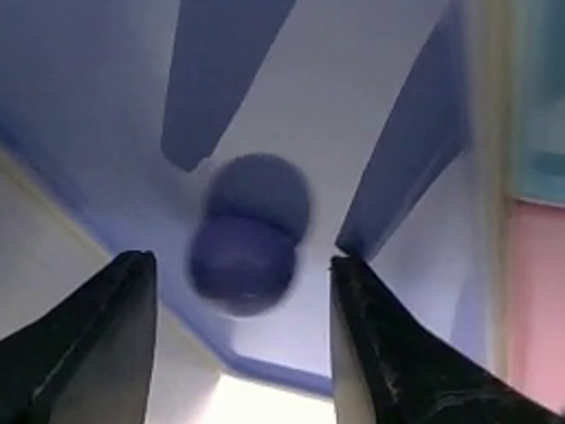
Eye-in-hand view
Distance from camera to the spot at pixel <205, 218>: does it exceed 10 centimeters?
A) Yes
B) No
A)
